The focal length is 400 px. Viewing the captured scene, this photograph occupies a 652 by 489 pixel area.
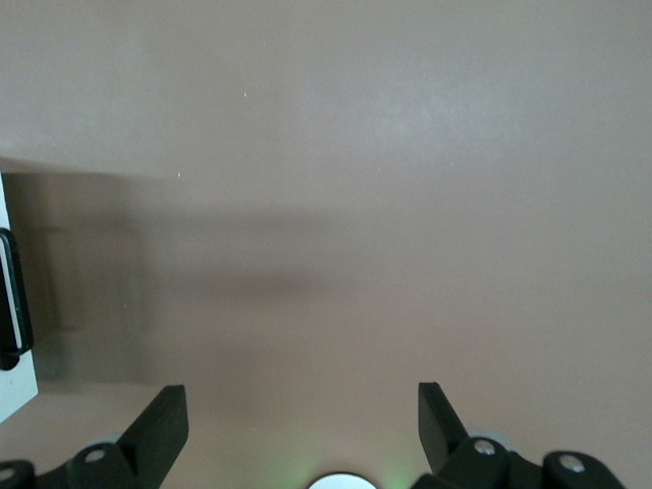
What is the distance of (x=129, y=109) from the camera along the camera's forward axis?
0.573 meters

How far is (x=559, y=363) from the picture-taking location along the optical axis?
0.612 m

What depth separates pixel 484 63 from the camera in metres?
0.528

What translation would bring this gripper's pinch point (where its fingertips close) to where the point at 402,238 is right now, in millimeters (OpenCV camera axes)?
(121, -71, 424)

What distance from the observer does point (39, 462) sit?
72.2cm

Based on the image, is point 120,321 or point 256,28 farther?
point 120,321

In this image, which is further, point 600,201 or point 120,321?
point 120,321

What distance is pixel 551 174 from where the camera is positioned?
0.554 m

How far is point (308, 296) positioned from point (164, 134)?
32.3cm

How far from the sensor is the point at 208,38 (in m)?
0.544

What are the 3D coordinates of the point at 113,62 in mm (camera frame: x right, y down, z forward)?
(-308, -263, 560)

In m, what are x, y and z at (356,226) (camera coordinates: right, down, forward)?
(0.041, -0.029, 0.589)

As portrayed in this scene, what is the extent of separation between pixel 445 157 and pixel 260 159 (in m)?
0.267

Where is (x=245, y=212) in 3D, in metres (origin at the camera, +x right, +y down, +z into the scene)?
(-0.126, -0.051, 0.595)

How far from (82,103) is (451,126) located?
53.8cm

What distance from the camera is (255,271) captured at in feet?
2.015

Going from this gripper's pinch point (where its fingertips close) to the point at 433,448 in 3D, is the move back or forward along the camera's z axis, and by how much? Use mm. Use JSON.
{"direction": "back", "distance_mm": 35}

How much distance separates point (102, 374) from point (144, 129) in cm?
42.1

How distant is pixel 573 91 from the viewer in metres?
0.528

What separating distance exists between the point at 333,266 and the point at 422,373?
0.226 m

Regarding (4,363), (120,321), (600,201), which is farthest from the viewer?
(120,321)

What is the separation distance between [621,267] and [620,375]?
17.7 centimetres

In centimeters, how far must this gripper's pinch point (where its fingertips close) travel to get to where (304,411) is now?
54.5

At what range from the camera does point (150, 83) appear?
562mm

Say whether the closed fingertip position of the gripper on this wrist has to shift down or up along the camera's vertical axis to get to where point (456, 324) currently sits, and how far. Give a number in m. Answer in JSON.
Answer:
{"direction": "down", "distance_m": 0.062}

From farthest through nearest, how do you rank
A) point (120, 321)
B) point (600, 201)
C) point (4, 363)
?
point (120, 321)
point (600, 201)
point (4, 363)

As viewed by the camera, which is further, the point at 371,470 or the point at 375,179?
the point at 371,470
